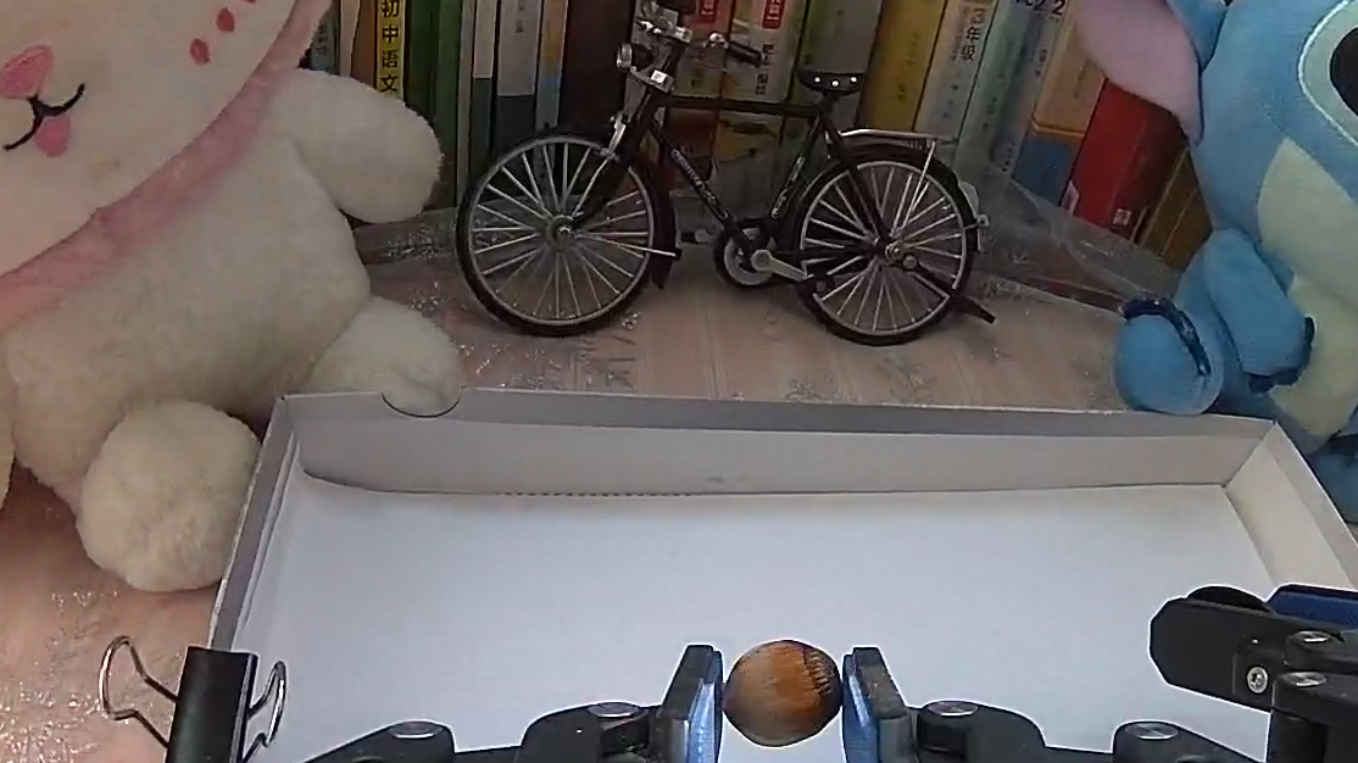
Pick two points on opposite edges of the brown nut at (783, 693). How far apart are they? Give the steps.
True size ≈ 1.9 cm
Edges: (783, 640), (783, 745)
Apparent size = 745 - 640 = 105 px
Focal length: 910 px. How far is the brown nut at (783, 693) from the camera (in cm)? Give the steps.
Depth = focal length · true size / apparent size = 910 · 1.9 / 105 = 16.5 cm
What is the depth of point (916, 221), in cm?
31.2
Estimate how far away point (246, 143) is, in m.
0.17
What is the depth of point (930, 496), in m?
0.26
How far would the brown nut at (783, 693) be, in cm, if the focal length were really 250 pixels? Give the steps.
Depth = focal length · true size / apparent size = 250 · 1.9 / 105 = 4.5 cm
